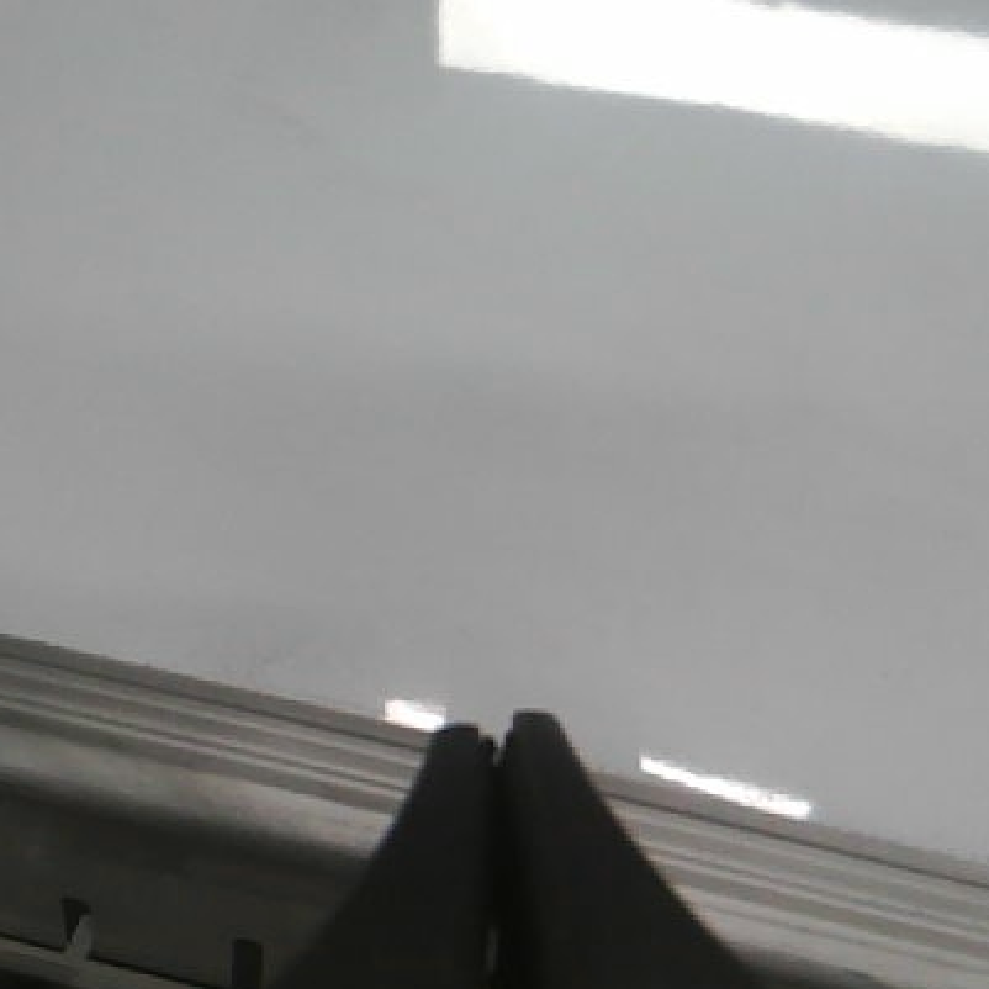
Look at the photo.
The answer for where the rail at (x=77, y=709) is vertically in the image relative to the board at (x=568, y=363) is down.
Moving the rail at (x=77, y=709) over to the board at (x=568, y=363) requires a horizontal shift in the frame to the right.
